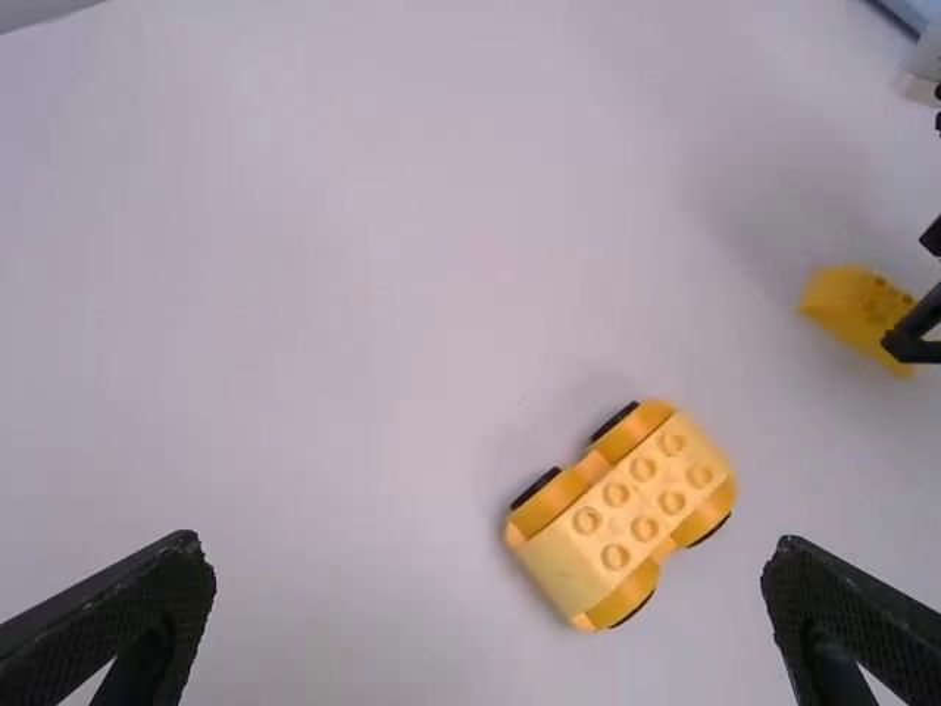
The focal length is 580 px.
L/R of the yellow car located at 625,508 w.r.t. gripper: Right
the yellow car located at 625,508 along-axis offset from fingertips: 0.098 meters
